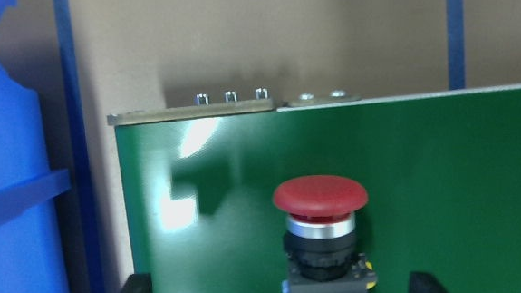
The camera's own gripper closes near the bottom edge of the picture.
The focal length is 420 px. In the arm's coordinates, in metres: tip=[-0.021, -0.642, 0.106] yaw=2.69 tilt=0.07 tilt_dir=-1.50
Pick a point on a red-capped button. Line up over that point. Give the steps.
Red-capped button: pixel (328, 197)
Where the gripper would land: (281, 246)
Offset right in the picture ≈ 0.022 m
Offset up in the picture ≈ 0.025 m
Picture right, in the arm's axes = (cos(yaw), sin(yaw)) = (cos(2.69), sin(2.69)) = (-0.900, 0.436)
Picture up, in the arm's axes = (-sin(yaw), cos(yaw)) = (-0.436, -0.900)
Move = offset right · picture right + offset up · picture up = 0.022 · (-0.900, 0.436) + 0.025 · (-0.436, -0.900) = (-0.031, -0.013) m
New position = tip + move = (-0.021, -0.642) + (-0.031, -0.013) = (-0.052, -0.655) m
Length of the move = √((-0.031)² + (-0.013)²) = 0.034 m
Lined up before the move (within 0.02 m)? 0.034 ≥ 0.02, so no
